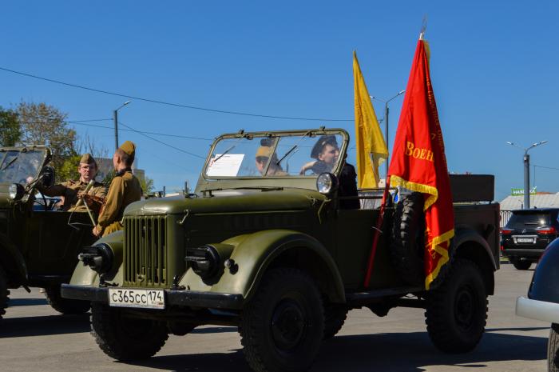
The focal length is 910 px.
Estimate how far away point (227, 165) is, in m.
8.50
